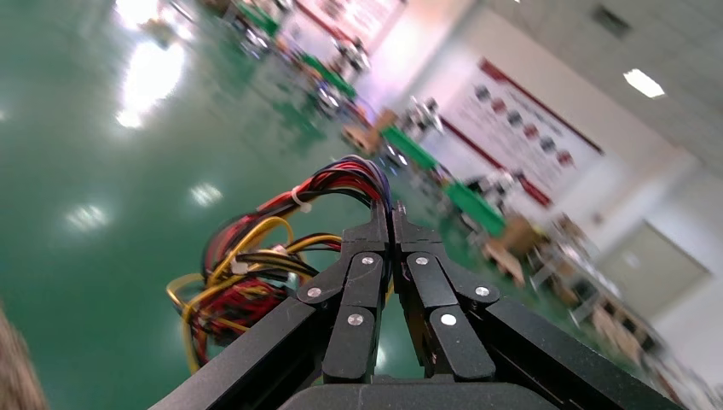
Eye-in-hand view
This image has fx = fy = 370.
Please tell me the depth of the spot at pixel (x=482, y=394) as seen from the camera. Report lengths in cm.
6.3cm
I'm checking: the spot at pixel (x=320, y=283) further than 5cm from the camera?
yes
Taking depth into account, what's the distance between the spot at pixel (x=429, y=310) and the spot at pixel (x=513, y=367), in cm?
2.4cm
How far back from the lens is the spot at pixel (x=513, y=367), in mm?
89mm
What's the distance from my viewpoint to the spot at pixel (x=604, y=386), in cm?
7.1cm
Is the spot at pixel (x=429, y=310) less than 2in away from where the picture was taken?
no
